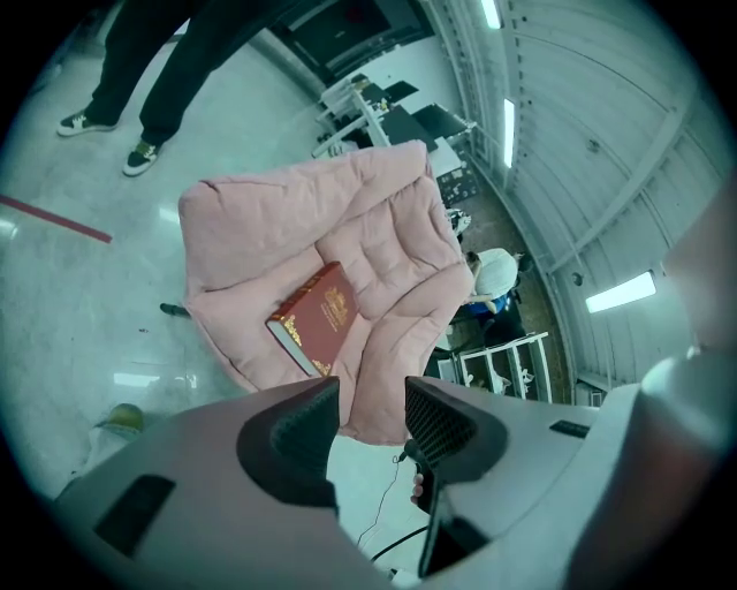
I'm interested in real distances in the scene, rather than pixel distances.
- distance pixel (397, 311) to pixel (264, 262): 18 inches.
- estimated depth of pixel (328, 334): 15 inches.
- sensor-to-pixel (267, 269) distance: 11 inches.
- pixel (392, 226) camera distance: 23 inches.
